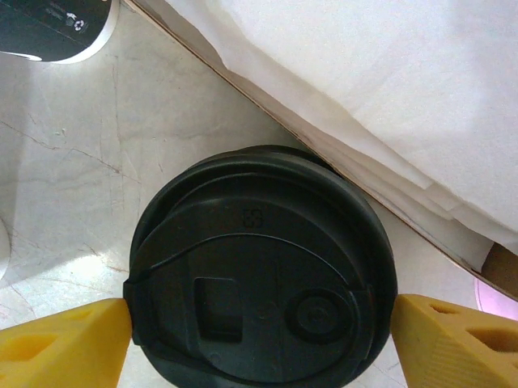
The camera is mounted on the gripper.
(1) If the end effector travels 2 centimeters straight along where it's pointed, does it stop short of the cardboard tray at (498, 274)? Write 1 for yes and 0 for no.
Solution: 1
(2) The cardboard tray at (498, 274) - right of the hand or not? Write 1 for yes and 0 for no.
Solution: 1
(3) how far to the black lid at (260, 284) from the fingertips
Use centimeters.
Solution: around 1.2 centimeters
